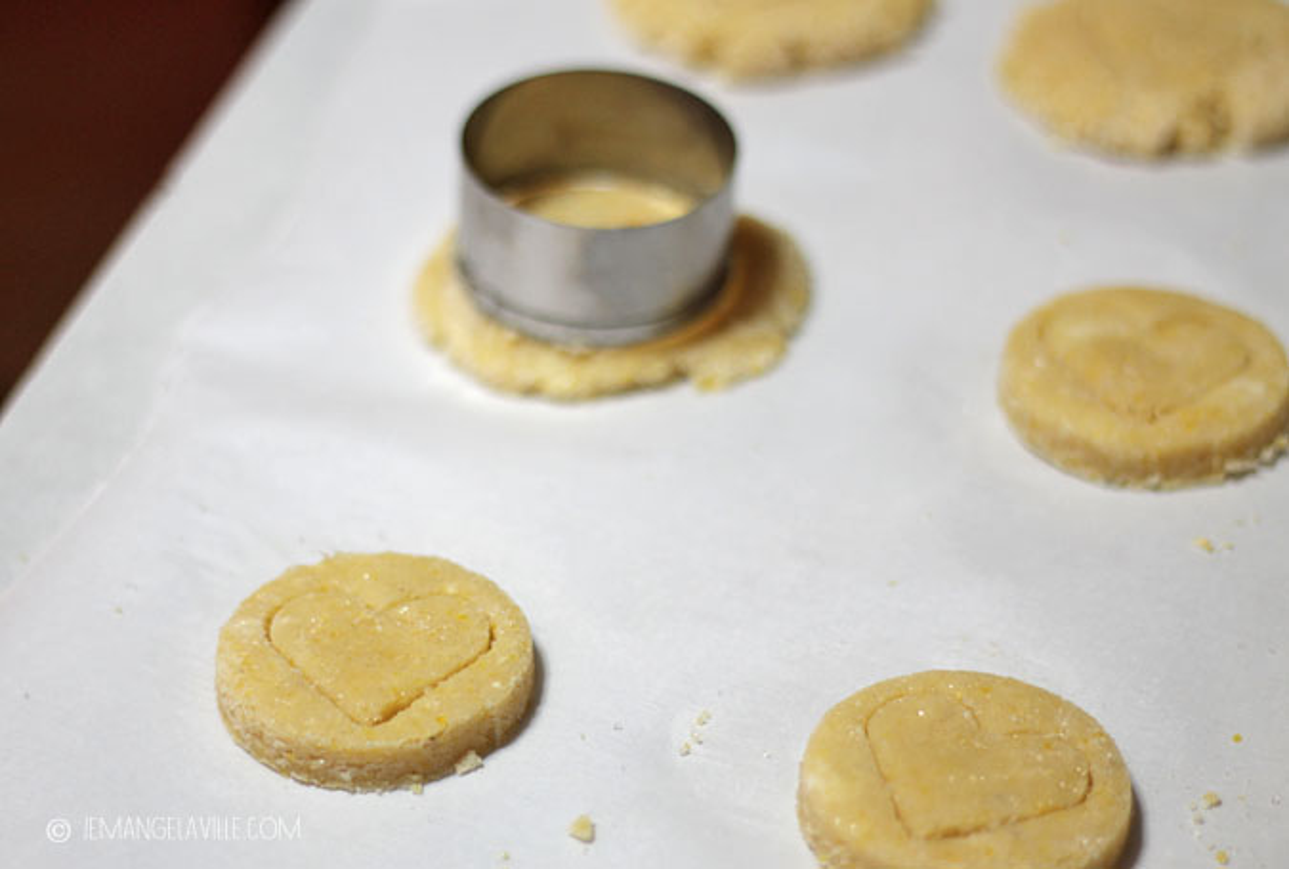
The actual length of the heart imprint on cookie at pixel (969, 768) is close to 4.0 cm.
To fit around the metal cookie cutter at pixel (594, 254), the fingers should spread 6.6 cm.
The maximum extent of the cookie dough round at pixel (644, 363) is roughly 8.6 cm.
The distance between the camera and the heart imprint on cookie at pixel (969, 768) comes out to 39.5 cm.
